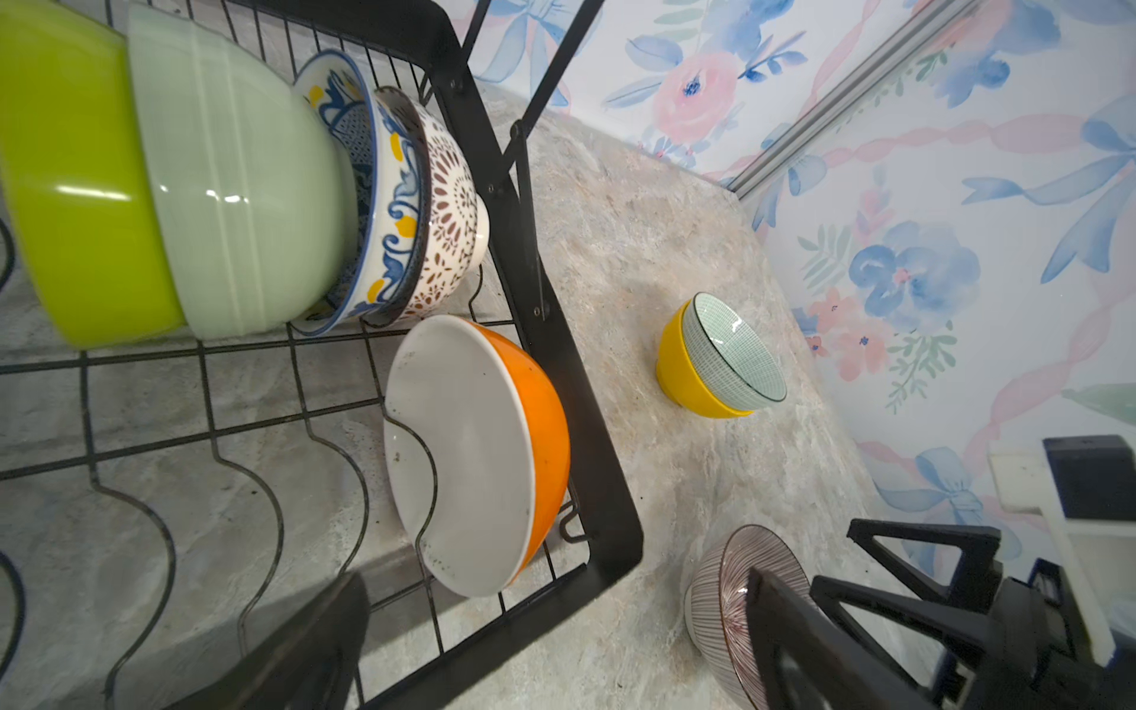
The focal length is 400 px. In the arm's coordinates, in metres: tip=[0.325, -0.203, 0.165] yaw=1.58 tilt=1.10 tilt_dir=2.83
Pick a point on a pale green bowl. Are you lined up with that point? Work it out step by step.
Pale green bowl: at (246, 197)
Going straight down, the gripper lands at: (407, 602)
Gap right in the picture ≈ -0.099 m
Gap up in the picture ≈ 0.105 m
Picture right, in the arm's axes = (cos(yaw), sin(yaw)) = (cos(1.58), sin(1.58)) = (-0.009, 1.000)
Picture up, in the arm's axes = (-sin(yaw), cos(yaw)) = (-1.000, -0.009)
Move = gap right * picture right + gap up * picture up = -0.099 * (-0.009, 1.000) + 0.105 * (-1.000, -0.009) = (-0.104, -0.100) m
Goal = tip + move = (0.325, -0.203) + (-0.104, -0.100) = (0.221, -0.303) m
Distance to move = sqrt((-0.104)^2 + (-0.100)^2) = 0.144 m
Lined up (within 0.02 m)? 0.144 >= 0.02, so no
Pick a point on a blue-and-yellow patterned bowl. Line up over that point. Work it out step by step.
Blue-and-yellow patterned bowl: at (394, 203)
Going straight down, the gripper lands at: (407, 602)
Gap right in the picture ≈ -0.057 m
Gap up in the picture ≈ 0.129 m
Picture right, in the arm's axes = (cos(yaw), sin(yaw)) = (cos(1.58), sin(1.58)) = (-0.009, 1.000)
Picture up, in the arm's axes = (-sin(yaw), cos(yaw)) = (-1.000, -0.009)
Move = gap right * picture right + gap up * picture up = -0.057 * (-0.009, 1.000) + 0.129 * (-1.000, -0.009) = (-0.128, -0.058) m
Goal = tip + move = (0.325, -0.203) + (-0.128, -0.058) = (0.197, -0.261) m
Distance to move = sqrt((-0.128)^2 + (-0.058)^2) = 0.141 m
Lined up to begin with (within 0.02 m)? 0.141 >= 0.02, so no
